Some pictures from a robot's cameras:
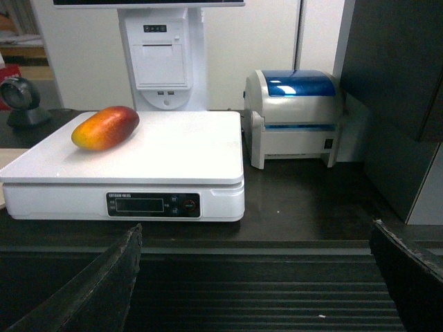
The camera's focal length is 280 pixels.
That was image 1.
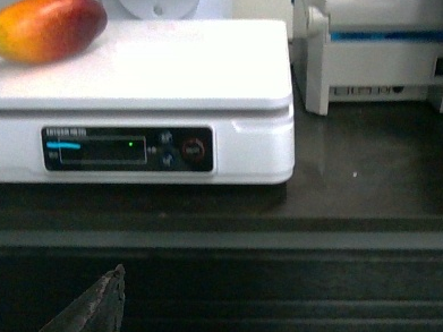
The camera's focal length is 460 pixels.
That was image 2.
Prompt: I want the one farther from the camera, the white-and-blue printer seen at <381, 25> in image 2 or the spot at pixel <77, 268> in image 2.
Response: white-and-blue printer seen at <381, 25> in image 2

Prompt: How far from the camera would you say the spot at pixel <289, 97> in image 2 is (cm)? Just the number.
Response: 34.6

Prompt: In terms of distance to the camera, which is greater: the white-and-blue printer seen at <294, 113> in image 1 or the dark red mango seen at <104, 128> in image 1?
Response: white-and-blue printer

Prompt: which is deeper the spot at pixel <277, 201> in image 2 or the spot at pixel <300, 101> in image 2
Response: spot at pixel <300, 101> in image 2

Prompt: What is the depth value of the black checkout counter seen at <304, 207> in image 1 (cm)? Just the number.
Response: 46.5

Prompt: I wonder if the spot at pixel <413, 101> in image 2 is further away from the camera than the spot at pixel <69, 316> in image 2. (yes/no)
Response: yes

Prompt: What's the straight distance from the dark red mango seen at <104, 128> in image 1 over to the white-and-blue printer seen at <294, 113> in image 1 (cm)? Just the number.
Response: 32.4

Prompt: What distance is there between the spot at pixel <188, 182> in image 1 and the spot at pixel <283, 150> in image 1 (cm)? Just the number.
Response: 24.3

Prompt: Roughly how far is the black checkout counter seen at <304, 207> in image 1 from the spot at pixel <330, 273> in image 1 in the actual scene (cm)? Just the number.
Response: 10.7

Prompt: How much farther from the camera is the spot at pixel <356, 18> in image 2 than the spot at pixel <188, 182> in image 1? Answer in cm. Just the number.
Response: 8.7

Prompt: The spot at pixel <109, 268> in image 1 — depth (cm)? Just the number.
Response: 8.0

